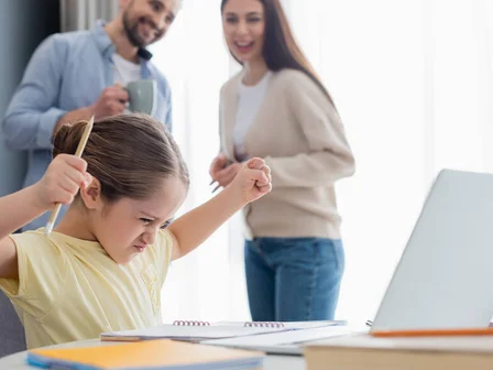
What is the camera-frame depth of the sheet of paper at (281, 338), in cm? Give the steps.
Edge pixels: (209, 344), (359, 329)
True size across the view ≈ 15.5 cm
Size in pixels = √((359 − 209)² + (344 − 329)²) = 151 px
Focal length ≈ 790 px
Distance = focal length × true size ÷ size in pixels = 790 × 15.5 ÷ 151 = 81.1 cm
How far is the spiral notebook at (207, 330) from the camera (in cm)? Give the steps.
Edge pixels: (101, 339), (342, 321)
True size across the view ≈ 27.1 cm
Size in pixels = √((342 − 101)² + (339 − 321)²) = 242 px
Distance = focal length × true size ÷ size in pixels = 790 × 27.1 ÷ 242 = 88.5 cm
